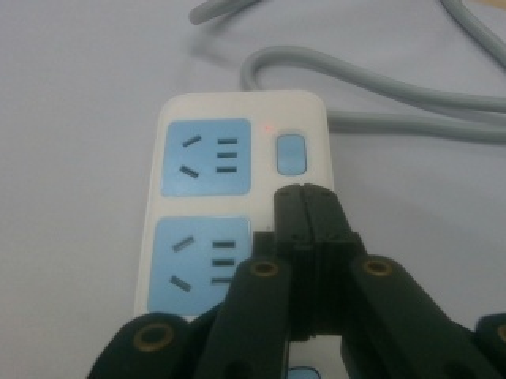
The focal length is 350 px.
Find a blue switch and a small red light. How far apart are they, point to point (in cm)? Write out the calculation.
Blue switch: pixel (290, 152), depth ≈ 13.5 cm
Small red light: pixel (269, 128), depth ≈ 13.9 cm
Offset across the image ≈ 1.3 cm
Depth offset = 13.9 − 13.5 = 0.4 cm
Straight-line distance = √(offset across the image² + depth offset²) = √(1.3² + 0.4²) = 1.4 cm
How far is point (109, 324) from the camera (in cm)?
13.9
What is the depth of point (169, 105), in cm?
14.5
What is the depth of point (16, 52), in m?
0.196
